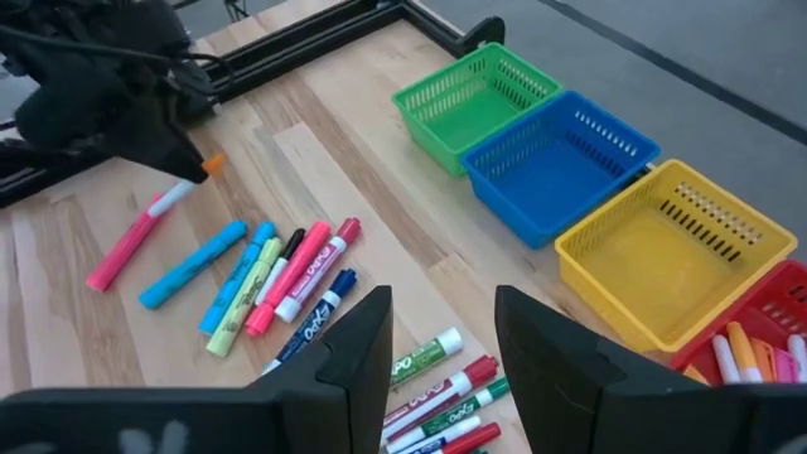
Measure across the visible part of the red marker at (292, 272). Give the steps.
Actual size ≈ 12.5 cm
Edges: (250, 334), (325, 224)
Apparent size = √((325 - 250)² + (334 - 224)²) = 133 px
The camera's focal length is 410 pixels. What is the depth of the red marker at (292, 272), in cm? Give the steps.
Depth = focal length × actual size / apparent size = 410 × 12.5 / 133 = 38.5 cm
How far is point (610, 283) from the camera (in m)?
0.367
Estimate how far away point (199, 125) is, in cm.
53.9
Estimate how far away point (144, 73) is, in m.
0.298
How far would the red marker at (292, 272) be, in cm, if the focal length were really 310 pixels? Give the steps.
Depth = focal length × actual size / apparent size = 310 × 12.5 / 133 = 29.1 cm
